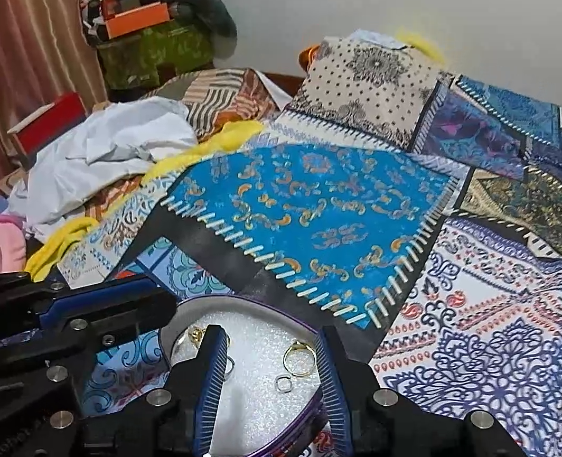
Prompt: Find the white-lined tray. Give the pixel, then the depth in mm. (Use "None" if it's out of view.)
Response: 193,311, 186 mm

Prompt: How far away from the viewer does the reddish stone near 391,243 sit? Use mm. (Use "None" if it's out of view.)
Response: None

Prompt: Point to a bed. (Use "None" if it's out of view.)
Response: 488,308

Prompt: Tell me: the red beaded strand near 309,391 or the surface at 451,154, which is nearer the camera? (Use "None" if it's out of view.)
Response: None

